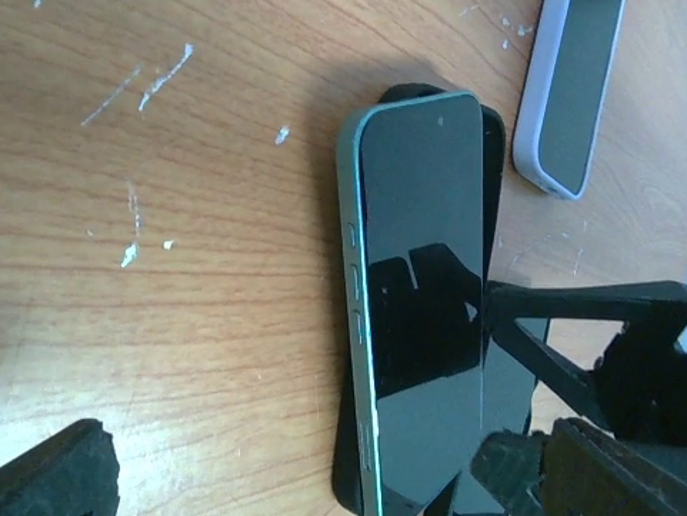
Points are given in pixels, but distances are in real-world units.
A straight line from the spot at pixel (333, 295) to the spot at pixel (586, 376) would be 4.8 inches long.
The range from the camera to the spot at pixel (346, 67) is 6.6 inches.
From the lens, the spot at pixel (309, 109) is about 6.2 inches away.
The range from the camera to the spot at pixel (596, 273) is 15.8 inches.
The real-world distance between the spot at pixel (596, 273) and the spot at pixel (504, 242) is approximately 6.4 inches.
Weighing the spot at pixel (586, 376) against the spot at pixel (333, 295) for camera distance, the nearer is the spot at pixel (333, 295).
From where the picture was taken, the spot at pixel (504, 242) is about 10.8 inches away.
